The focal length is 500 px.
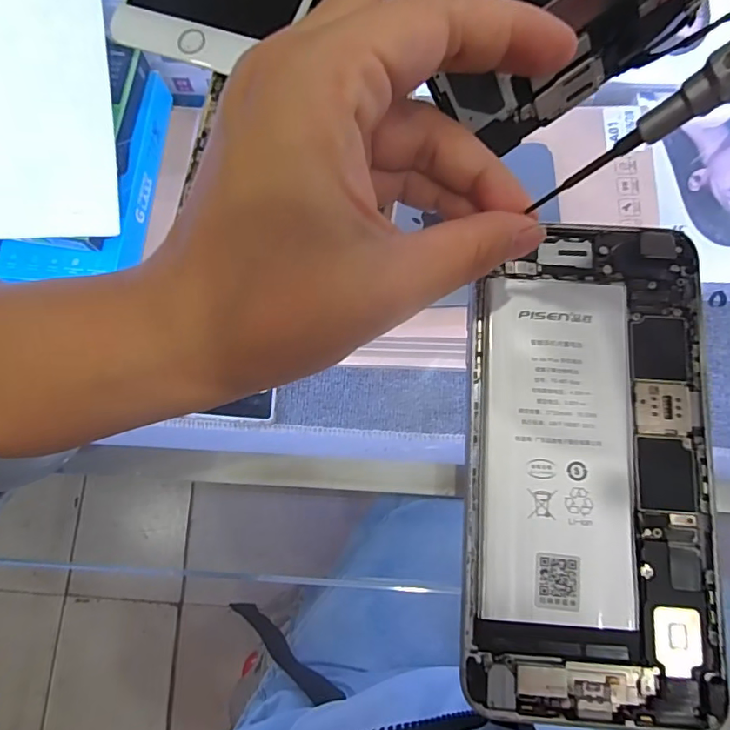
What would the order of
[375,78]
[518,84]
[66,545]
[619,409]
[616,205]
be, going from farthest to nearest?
[66,545] → [616,205] → [619,409] → [518,84] → [375,78]

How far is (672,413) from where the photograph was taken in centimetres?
16.2

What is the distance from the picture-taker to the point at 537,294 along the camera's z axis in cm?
17.2

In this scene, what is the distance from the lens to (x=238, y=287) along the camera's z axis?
0.362ft

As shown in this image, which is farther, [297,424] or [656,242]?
[297,424]

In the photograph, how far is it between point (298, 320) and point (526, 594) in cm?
11.0

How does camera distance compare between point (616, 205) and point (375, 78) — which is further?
point (616, 205)

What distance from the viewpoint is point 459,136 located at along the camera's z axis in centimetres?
14.0

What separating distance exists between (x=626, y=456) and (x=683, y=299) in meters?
0.06

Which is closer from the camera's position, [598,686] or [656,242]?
[598,686]

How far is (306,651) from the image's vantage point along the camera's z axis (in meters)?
0.48

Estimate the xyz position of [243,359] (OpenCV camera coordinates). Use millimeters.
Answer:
(-30, -1, 120)

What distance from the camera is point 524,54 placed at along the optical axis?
0.12 metres

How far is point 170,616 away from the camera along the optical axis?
3.283 feet

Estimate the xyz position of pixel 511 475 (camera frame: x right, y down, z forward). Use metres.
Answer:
(0.047, 0.036, 0.159)

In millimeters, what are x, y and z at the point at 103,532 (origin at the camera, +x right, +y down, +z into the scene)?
(-550, 354, 1034)

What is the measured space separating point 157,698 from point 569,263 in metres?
1.18

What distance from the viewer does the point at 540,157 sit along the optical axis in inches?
15.88

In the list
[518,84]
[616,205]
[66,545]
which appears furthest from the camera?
[66,545]

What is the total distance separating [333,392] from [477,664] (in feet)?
1.03

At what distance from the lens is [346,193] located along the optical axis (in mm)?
110

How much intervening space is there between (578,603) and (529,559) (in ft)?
0.06

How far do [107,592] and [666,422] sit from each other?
1.16 meters
